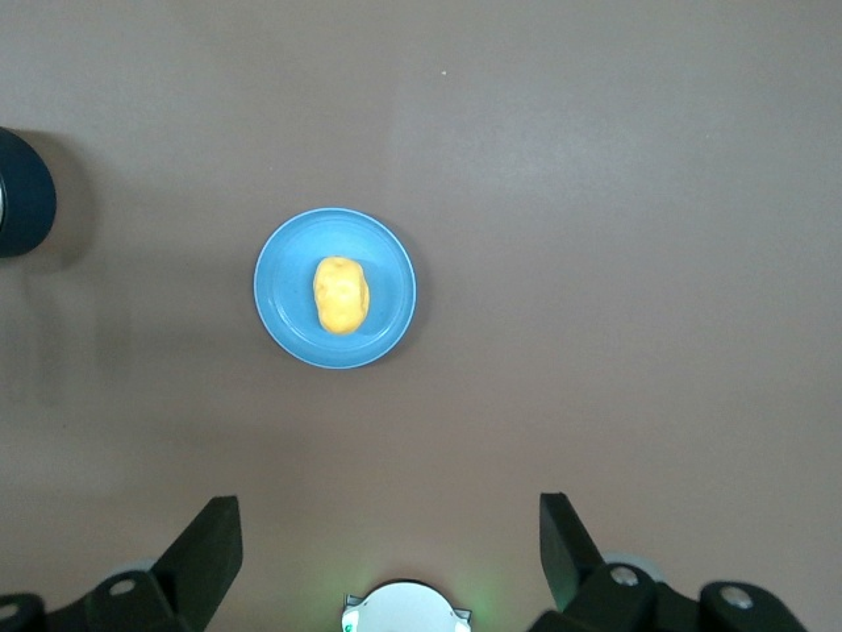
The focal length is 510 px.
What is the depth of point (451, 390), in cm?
66.2
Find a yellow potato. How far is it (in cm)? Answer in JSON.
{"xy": [340, 289], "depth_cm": 58.4}
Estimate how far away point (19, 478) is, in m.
0.71
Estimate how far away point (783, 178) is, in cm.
59.1
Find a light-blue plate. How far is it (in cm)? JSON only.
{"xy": [320, 233], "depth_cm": 62.0}
